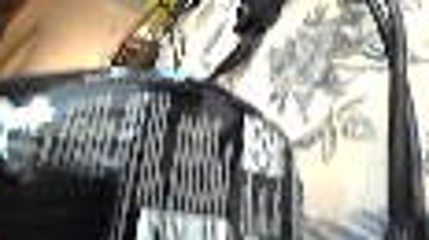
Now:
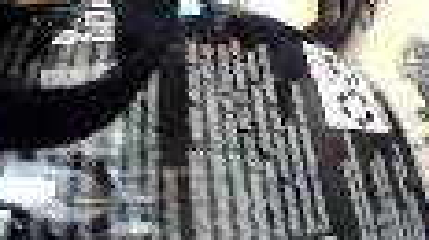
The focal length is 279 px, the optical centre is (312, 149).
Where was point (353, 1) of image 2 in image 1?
[253, 37]
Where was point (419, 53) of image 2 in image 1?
[271, 51]
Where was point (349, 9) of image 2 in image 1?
[251, 40]
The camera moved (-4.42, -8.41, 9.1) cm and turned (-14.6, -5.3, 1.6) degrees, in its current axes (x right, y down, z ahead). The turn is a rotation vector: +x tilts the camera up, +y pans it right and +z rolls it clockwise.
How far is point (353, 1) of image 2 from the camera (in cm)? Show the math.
Match in image 1: (253, 37)
Lens distortion: too large to triangulate
Estimated depth ≈ 8.8 cm
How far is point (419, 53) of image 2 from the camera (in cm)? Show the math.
Match in image 1: (271, 51)
Lens distortion: too large to triangulate
Estimated depth ≈ 7.3 cm
